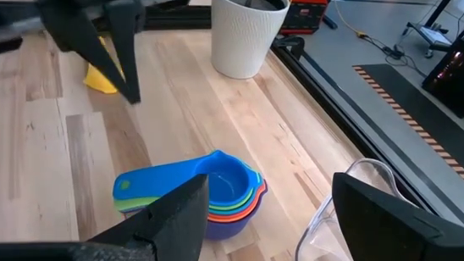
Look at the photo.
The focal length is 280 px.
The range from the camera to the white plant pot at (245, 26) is four hundred twenty-nine millimetres.
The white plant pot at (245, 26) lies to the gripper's left.
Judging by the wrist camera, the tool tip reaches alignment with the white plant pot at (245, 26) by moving up.
